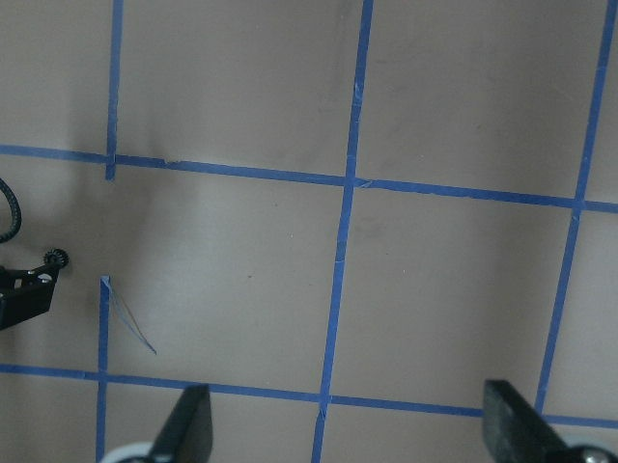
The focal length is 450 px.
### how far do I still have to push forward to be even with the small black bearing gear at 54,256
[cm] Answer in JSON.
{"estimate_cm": 31}

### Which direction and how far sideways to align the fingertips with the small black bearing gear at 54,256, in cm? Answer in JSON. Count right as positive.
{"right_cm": -28}

